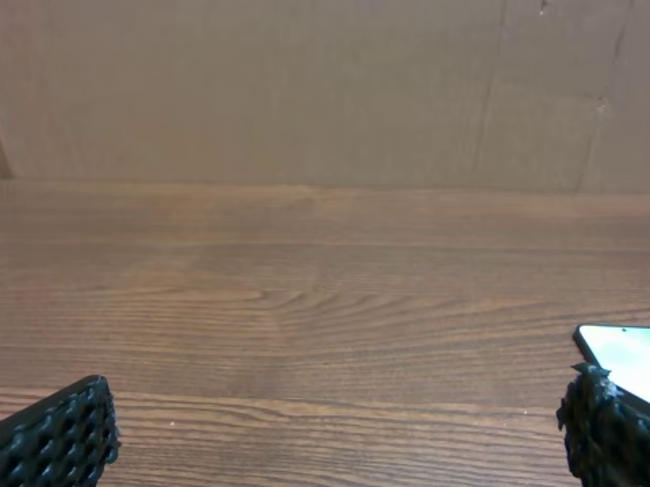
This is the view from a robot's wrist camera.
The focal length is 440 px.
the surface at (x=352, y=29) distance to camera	51 centimeters.
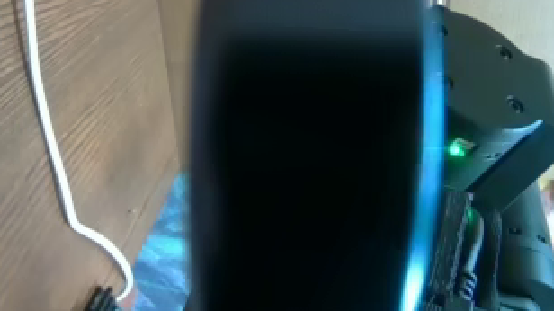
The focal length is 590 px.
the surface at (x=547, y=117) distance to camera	21 centimeters.
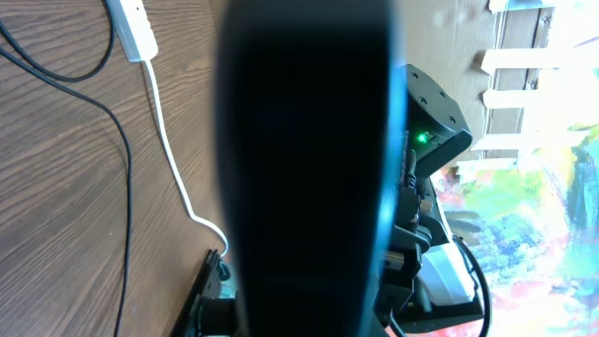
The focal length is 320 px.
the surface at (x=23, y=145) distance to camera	31 centimeters.
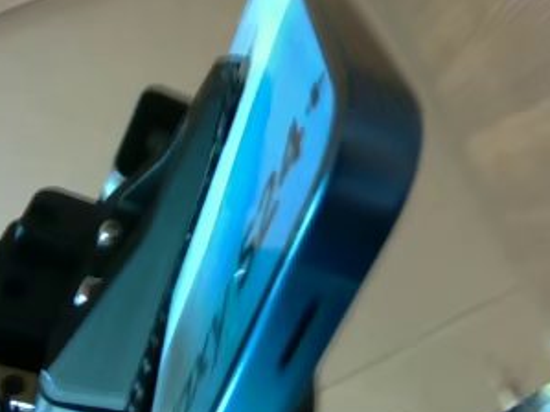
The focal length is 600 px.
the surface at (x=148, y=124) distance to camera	21 centimeters.
